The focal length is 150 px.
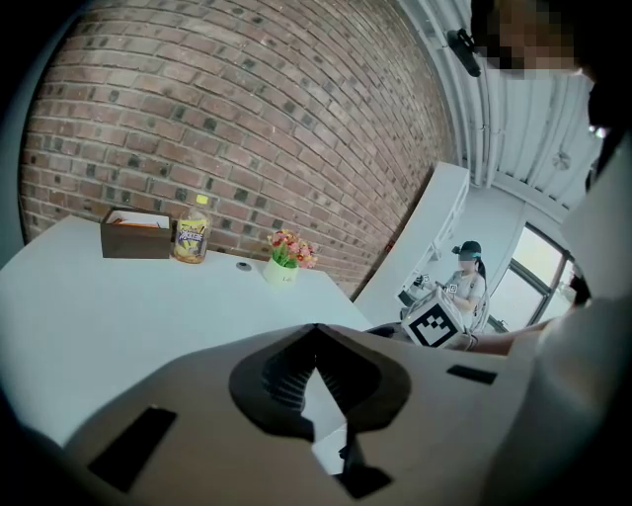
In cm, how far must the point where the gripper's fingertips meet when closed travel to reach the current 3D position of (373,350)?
4.9

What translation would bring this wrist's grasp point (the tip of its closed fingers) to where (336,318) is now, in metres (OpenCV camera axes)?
(0.064, 0.193, 0.413)

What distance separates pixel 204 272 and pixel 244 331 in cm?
23.3

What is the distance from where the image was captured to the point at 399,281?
1.092 m

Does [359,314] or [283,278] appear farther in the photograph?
[359,314]

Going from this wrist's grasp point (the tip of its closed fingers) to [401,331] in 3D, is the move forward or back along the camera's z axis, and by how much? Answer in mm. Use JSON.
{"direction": "forward", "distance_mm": 105}

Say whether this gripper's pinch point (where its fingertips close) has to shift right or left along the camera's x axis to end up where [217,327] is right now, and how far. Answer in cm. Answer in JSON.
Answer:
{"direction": "left", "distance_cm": 22.5}

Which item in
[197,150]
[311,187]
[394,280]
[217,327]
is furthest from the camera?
[394,280]

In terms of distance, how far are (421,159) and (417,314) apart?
127.5 centimetres

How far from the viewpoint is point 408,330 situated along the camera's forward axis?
17.3cm

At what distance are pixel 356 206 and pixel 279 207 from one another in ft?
1.459

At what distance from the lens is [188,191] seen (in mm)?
378

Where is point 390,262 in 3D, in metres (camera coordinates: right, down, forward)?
(0.617, 0.085, 1.170)

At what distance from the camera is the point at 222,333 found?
0.267 meters

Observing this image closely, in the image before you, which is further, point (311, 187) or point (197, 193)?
point (311, 187)

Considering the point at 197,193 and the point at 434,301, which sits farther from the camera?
the point at 197,193

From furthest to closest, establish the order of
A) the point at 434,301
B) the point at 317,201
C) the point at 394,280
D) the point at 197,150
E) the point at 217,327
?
the point at 394,280 > the point at 317,201 > the point at 197,150 > the point at 217,327 > the point at 434,301

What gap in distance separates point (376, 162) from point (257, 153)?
620 millimetres

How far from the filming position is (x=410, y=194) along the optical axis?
3.422ft

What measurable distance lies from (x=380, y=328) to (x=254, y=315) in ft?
1.013

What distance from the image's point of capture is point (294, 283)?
598 mm

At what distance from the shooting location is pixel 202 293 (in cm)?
32.6

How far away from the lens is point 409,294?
3.590 ft

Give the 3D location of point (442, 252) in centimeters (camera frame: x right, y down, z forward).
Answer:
(151.7, 0.3, 148.0)

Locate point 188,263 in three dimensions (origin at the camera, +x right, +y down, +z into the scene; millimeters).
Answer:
(-399, 35, 378)

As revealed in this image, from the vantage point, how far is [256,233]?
0.591m

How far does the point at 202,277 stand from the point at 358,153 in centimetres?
81.3
